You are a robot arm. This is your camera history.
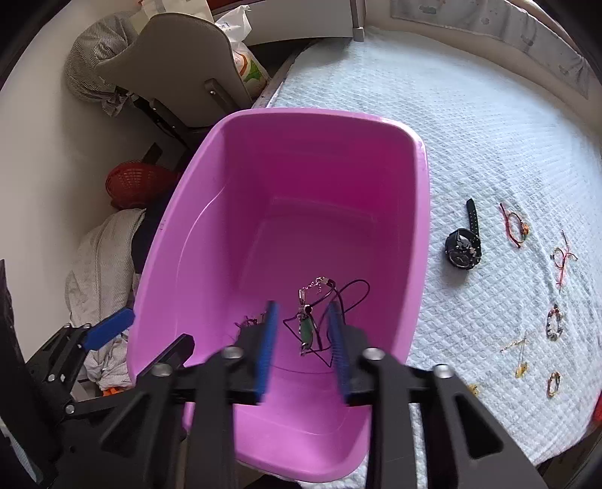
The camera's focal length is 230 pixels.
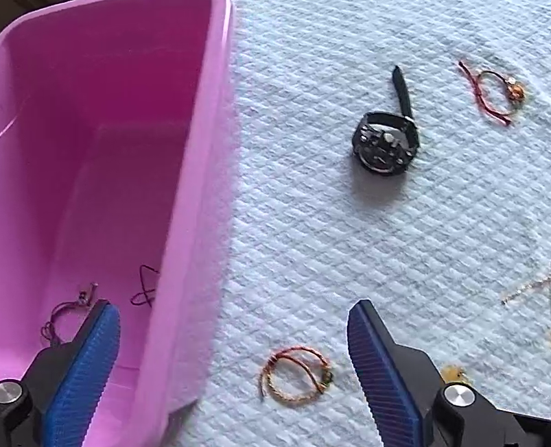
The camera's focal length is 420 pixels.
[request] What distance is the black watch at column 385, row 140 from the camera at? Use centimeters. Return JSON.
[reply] {"result_cm": 38.6}
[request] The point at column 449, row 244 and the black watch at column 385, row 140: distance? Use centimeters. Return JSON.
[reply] {"result_cm": 11.8}
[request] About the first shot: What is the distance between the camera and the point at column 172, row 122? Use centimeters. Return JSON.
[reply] {"result_cm": 66.2}
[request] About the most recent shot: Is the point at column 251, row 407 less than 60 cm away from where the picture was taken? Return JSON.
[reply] {"result": true}
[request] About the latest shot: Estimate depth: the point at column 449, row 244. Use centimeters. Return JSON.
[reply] {"result_cm": 39.0}
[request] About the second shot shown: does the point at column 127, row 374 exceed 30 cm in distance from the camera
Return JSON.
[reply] {"result": true}
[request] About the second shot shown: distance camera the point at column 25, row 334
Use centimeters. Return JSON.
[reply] {"result_cm": 38.3}
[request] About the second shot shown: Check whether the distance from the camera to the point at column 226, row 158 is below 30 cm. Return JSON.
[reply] {"result": false}
